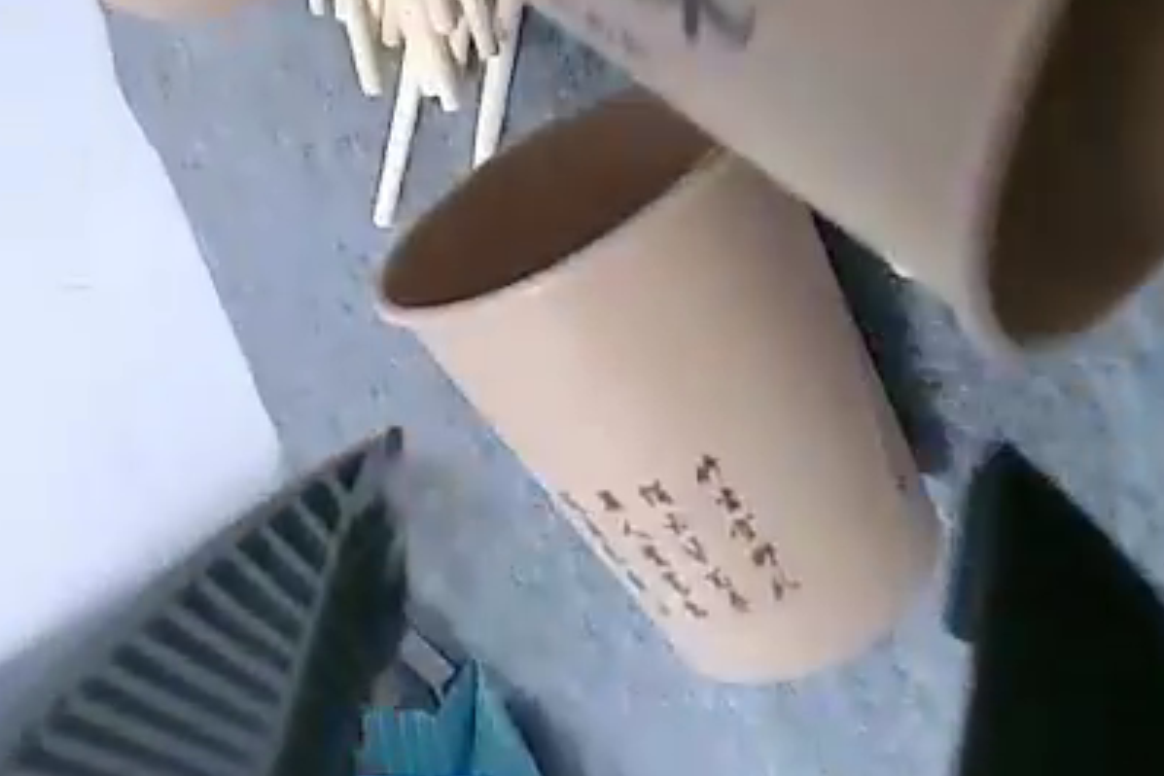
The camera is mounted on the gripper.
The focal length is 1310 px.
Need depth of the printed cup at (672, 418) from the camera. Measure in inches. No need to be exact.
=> Roughly 8 in from the viewpoint.
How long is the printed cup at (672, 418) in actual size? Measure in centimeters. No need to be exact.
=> 11 cm or so.
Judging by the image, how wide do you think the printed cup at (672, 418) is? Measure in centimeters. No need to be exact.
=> My estimate is 6 cm.
